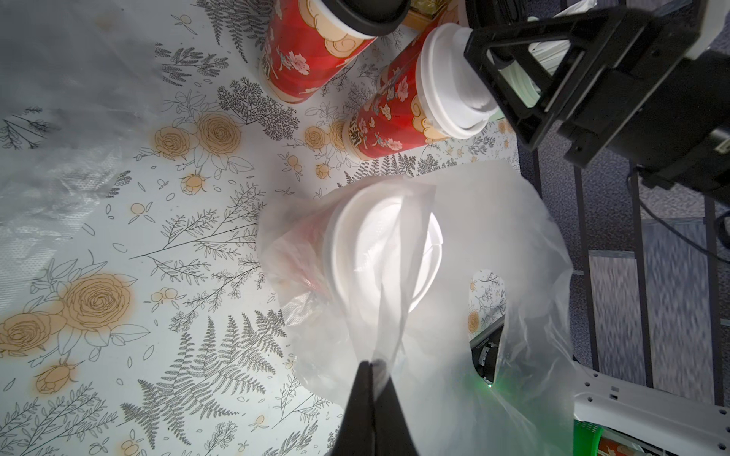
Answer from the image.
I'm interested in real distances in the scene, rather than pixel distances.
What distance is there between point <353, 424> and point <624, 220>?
Roughly 734mm in a straight line.
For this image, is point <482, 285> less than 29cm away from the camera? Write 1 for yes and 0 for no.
0
